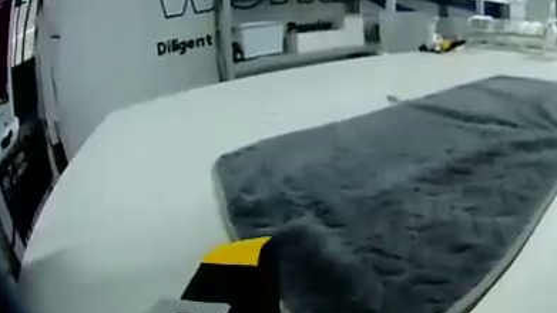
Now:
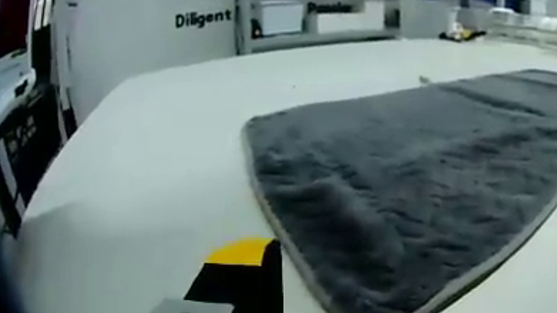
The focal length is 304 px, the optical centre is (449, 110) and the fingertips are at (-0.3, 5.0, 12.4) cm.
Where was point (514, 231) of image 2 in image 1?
[496, 257]
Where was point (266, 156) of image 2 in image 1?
[239, 198]
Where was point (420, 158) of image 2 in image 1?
[393, 187]
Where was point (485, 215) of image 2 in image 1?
[463, 243]
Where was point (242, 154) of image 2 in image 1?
[216, 196]
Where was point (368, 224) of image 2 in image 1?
[345, 265]
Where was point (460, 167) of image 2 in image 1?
[435, 193]
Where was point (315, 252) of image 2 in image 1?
[296, 300]
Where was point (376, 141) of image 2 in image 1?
[347, 171]
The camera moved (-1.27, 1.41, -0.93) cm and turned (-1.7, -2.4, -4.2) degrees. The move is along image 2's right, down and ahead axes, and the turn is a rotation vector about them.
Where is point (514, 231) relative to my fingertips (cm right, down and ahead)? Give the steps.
Same point in image 1: (496, 257)
Lens distortion: too large to triangulate
Estimated depth ≈ 19.1 cm
Right of the camera ≈ 4.4 cm
Down from the camera ≈ 8.2 cm
From the fingertips = (right, down, depth) - fingertips = (4.4, 8.2, 19.1) - (-0.3, 5.0, 12.4) = (4.7, 3.2, 6.7) cm
Between the fingers? no
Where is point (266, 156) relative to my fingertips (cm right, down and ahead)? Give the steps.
Same point in image 1: (239, 198)
Lens distortion: too large to triangulate
Estimated depth ≈ 24.8 cm
Right of the camera ≈ -17.3 cm
Down from the camera ≈ 4.4 cm
From the fingertips = (right, down, depth) - fingertips = (-17.3, 4.4, 24.8) - (-0.3, 5.0, 12.4) = (-17.0, -0.6, 12.4) cm
Between the fingers? no
